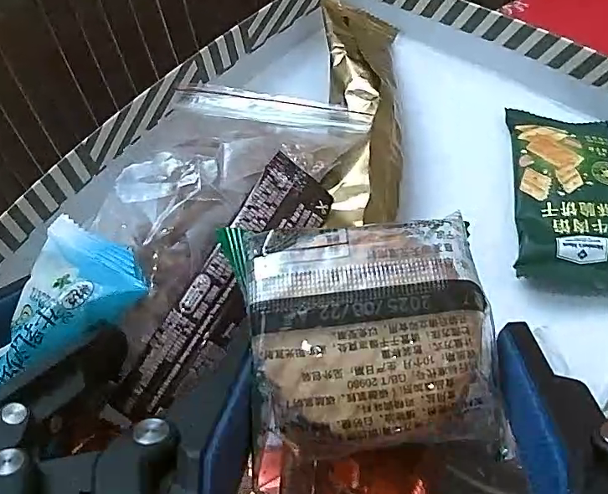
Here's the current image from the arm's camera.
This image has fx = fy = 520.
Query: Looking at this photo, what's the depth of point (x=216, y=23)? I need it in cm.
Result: 41.8
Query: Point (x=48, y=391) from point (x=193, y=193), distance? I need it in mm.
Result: 80
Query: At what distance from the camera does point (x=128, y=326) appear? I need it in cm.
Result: 15.8
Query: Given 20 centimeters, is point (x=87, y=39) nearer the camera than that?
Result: no
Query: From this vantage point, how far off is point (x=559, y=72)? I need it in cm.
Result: 21.2
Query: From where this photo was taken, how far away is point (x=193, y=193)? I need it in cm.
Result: 17.1
